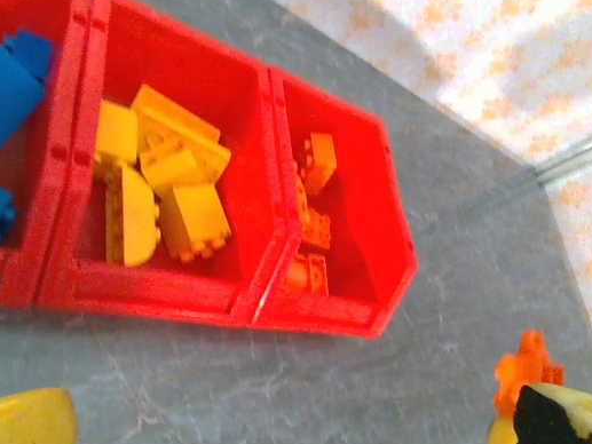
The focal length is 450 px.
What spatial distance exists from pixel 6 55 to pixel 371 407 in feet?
1.081

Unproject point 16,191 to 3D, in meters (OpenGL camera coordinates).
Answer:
(-0.154, 0.017, -0.244)

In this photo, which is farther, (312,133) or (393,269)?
(312,133)

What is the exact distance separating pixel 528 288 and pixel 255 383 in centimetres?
46.5

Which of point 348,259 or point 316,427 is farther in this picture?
point 348,259

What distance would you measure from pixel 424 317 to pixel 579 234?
1.655 feet

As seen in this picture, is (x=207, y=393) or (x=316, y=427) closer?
(x=207, y=393)

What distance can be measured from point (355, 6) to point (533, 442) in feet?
1.906

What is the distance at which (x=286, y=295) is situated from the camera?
0.944 feet

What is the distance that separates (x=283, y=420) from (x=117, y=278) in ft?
0.501

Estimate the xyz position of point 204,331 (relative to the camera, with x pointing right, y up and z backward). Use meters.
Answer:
(-0.061, -0.072, -0.294)

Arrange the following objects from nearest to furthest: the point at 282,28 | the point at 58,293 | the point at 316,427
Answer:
the point at 58,293
the point at 316,427
the point at 282,28

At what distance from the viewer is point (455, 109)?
720 mm

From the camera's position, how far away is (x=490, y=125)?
76.2 centimetres

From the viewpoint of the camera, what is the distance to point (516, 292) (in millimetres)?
589

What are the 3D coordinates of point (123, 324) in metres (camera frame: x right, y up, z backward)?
(-0.103, -0.061, -0.263)

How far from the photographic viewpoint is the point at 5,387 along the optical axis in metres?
0.215

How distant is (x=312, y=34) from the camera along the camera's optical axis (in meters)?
0.550

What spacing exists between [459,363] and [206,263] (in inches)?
11.28

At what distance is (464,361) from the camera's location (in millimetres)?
454

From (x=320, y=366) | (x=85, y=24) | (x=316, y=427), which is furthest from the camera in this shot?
(x=320, y=366)

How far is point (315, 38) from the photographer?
0.551 metres

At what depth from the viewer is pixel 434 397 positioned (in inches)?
15.86
